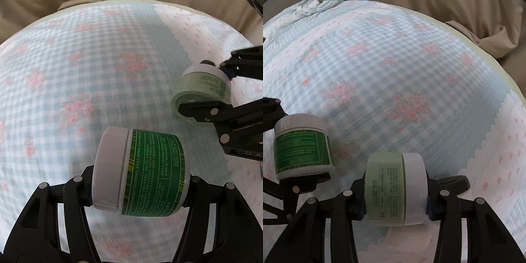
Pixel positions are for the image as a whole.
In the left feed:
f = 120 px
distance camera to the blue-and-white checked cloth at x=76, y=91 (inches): 6
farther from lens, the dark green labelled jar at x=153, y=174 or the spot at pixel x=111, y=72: spot at pixel x=111, y=72
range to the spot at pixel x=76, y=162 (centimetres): 13
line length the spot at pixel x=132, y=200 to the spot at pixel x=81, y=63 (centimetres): 20
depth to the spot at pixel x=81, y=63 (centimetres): 17
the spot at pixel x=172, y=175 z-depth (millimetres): 73
